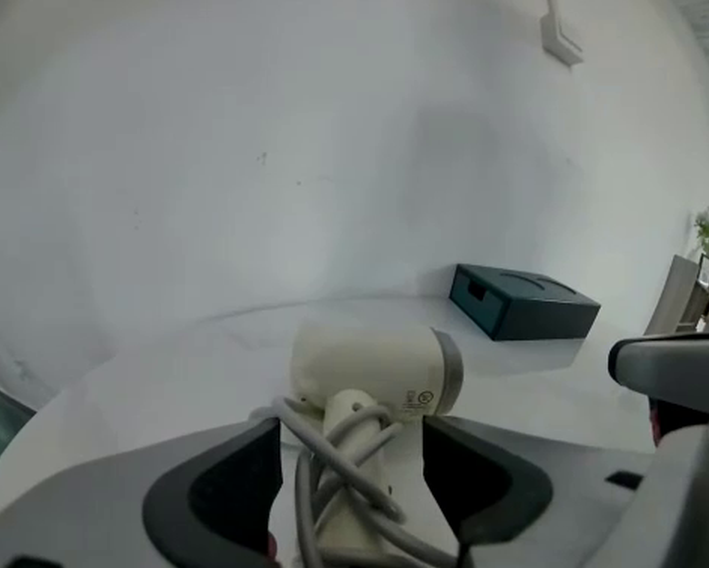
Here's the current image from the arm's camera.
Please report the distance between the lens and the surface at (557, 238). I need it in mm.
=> 396 millimeters.
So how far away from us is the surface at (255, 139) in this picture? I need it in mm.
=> 291 millimeters.
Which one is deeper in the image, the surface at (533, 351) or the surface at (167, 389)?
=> The surface at (533, 351).
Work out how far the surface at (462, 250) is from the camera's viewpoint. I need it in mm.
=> 386 millimeters.
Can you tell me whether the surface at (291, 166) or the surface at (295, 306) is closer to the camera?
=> The surface at (291, 166).
